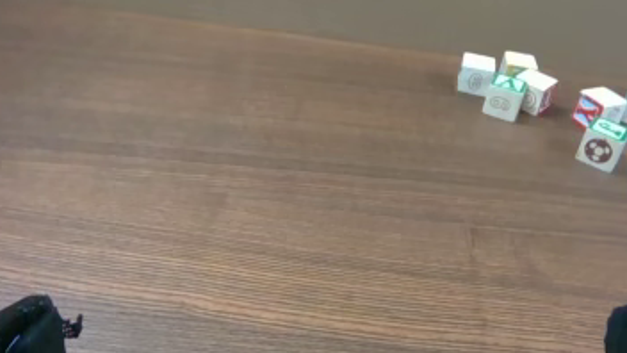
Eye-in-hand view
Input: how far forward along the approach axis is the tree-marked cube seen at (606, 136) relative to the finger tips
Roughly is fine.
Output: 0.34 metres.
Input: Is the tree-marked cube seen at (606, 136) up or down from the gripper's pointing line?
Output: Down.
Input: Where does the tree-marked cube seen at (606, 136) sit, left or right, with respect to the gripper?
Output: Right.
